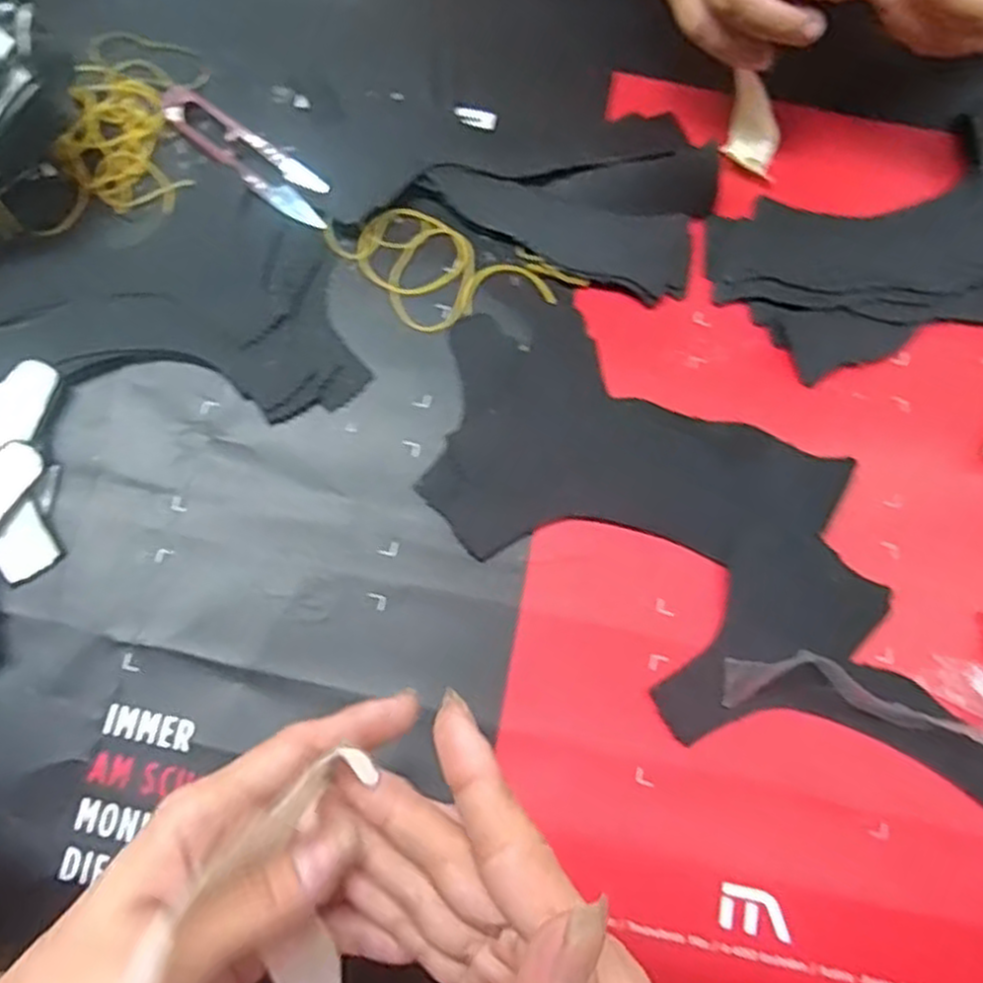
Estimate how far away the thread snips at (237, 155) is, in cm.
38.6
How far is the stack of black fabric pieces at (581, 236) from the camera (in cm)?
37.7
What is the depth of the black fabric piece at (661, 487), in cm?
34.6
